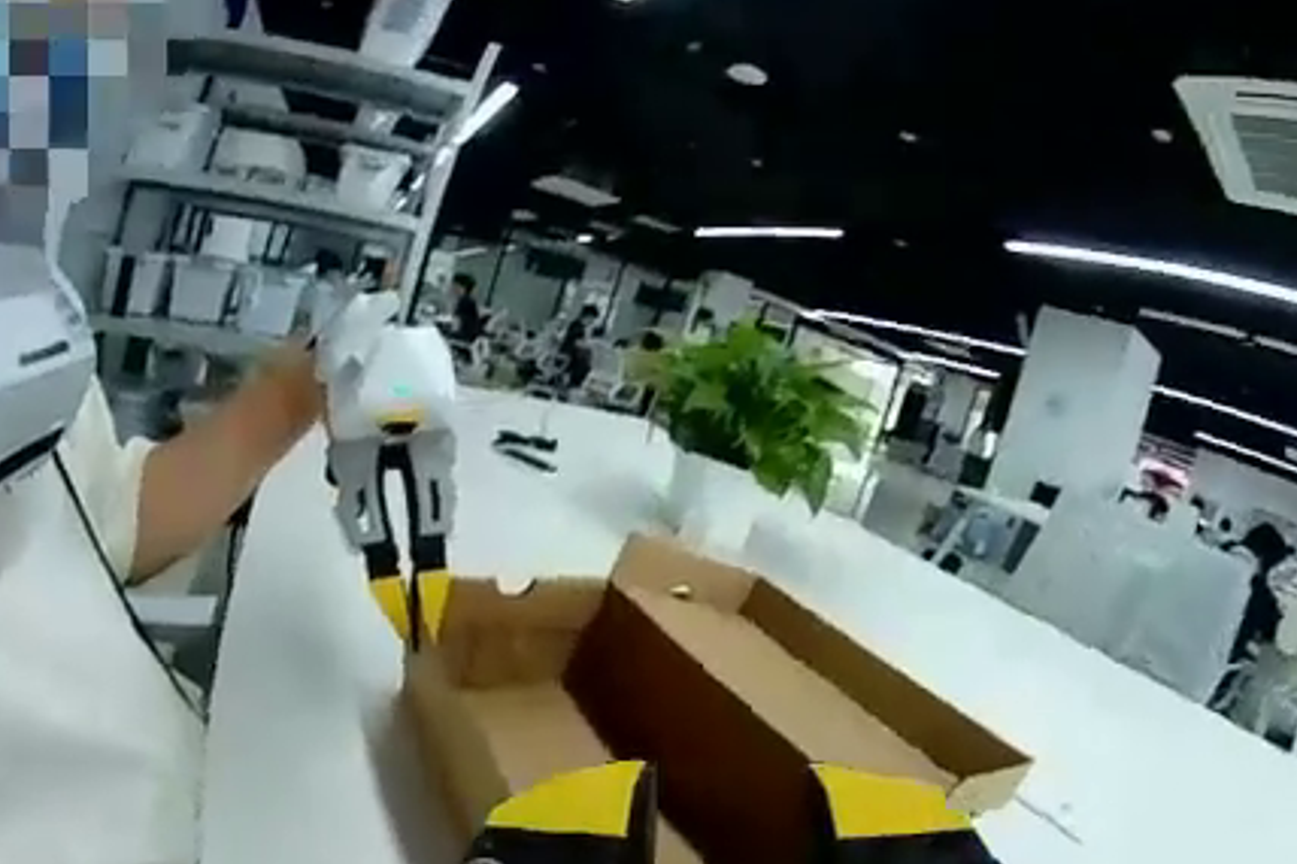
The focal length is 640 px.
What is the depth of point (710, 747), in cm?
36.2
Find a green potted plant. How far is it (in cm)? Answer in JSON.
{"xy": [759, 416], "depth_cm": 89.9}
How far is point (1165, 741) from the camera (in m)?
0.620
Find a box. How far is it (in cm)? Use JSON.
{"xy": [677, 665], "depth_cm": 39.7}
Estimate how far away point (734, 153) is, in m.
4.182
